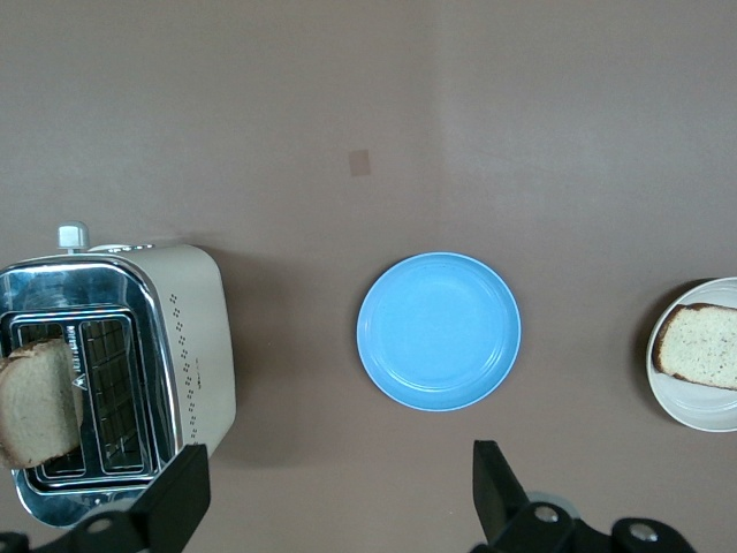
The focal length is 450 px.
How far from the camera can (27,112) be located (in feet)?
1.72

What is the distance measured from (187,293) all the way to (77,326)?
0.10m

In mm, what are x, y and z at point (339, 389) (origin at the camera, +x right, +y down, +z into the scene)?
(-43, 140, 575)

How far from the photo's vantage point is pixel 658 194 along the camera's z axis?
1.775ft

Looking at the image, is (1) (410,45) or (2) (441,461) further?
(2) (441,461)

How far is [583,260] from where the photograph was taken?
1.813ft

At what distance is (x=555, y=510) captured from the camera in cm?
10.4

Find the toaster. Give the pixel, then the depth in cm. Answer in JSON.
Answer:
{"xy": [190, 334], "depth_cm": 43.2}

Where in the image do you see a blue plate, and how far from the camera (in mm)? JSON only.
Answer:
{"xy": [438, 332], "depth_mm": 558}

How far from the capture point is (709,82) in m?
0.52

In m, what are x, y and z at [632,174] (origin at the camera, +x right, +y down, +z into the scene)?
(0.316, -0.130, 0.538)

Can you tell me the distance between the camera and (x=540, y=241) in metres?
0.55

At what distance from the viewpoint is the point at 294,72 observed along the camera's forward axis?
519 mm

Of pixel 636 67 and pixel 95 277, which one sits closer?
pixel 95 277

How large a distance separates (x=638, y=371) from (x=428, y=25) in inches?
19.75

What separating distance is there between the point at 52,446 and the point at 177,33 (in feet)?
1.48

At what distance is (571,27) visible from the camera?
0.51 m

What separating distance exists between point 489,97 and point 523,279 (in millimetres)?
222

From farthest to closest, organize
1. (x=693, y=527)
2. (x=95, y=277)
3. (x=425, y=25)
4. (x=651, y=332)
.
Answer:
(x=693, y=527) → (x=651, y=332) → (x=425, y=25) → (x=95, y=277)
